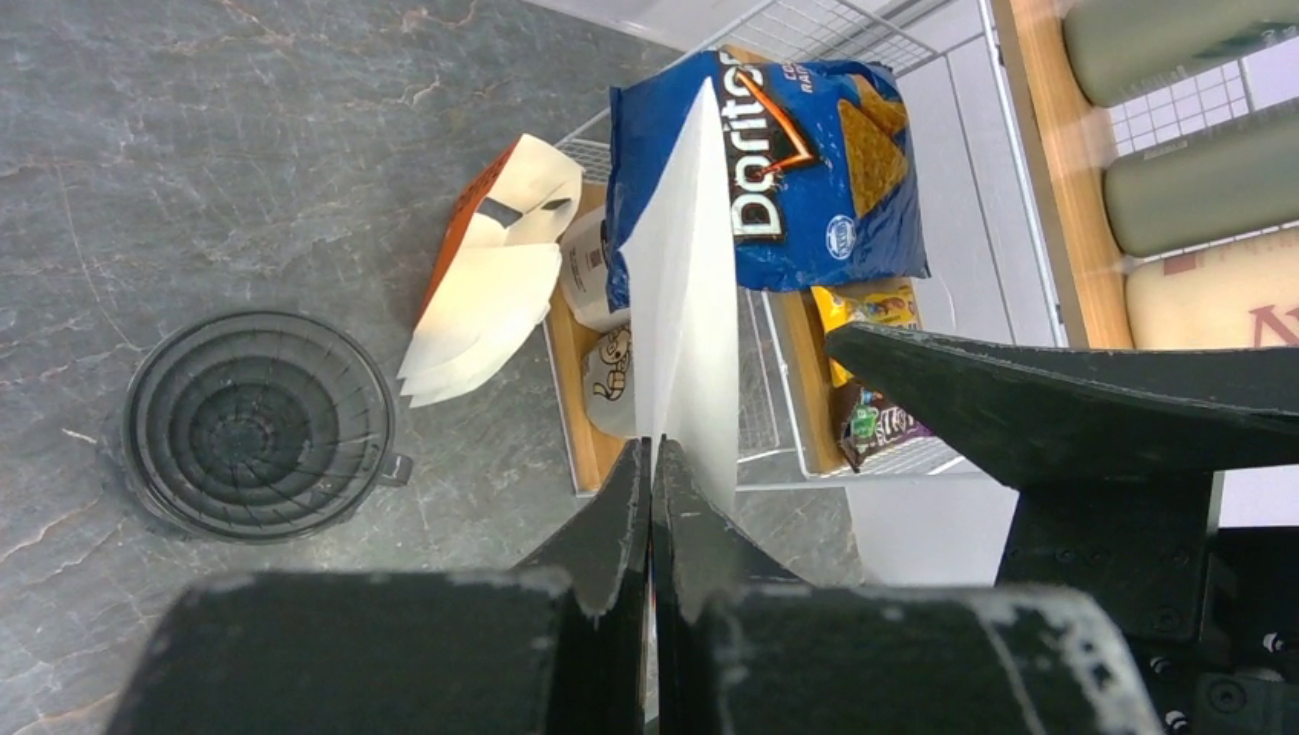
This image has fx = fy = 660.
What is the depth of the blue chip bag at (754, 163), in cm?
42.3
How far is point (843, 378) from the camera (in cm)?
42.5
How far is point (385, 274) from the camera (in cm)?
51.2
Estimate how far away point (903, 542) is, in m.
0.887
